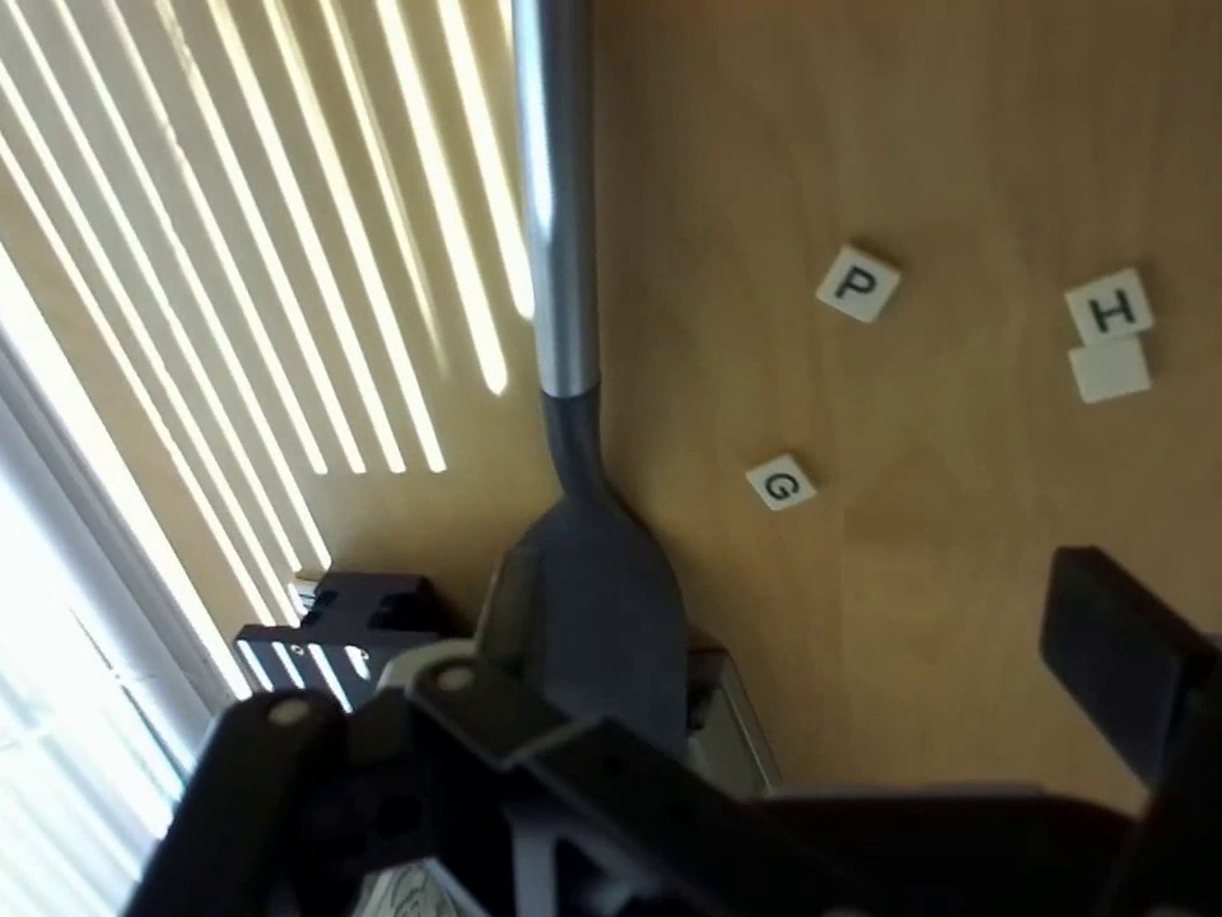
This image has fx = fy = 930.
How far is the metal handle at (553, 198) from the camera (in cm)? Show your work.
Actual size: about 1.9 cm
Endpoints: (525, 199), (592, 197)
Size in pixels = sqrt((592 - 525)^2 + (199 - 197)^2) = 67 px
Distance = focal length * actual size / size in pixels = 930 * 1.9 / 67 = 26.4 cm
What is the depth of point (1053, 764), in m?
0.375
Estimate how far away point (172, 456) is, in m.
0.404
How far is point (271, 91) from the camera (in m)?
0.291
